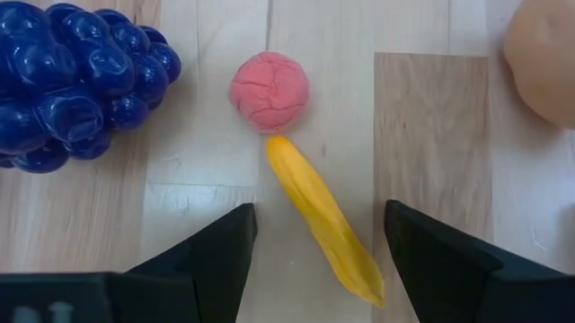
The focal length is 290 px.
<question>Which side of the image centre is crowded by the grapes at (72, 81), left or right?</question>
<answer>left</answer>
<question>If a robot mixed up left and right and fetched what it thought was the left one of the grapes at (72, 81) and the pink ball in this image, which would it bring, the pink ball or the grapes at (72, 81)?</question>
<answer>the pink ball</answer>
